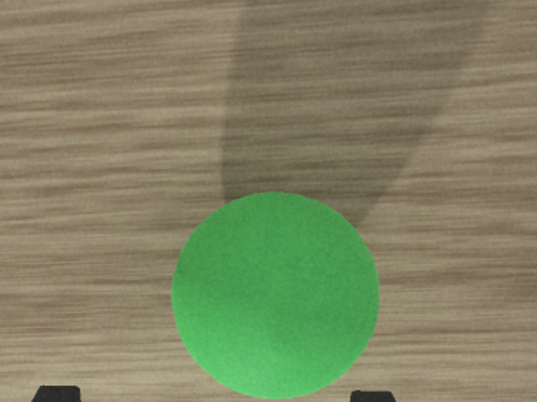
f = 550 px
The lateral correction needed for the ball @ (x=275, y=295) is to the right.
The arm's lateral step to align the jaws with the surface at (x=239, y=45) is 0.007 m right.
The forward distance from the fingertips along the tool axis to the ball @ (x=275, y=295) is 0.025 m.
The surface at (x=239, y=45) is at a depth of 0.180 m.
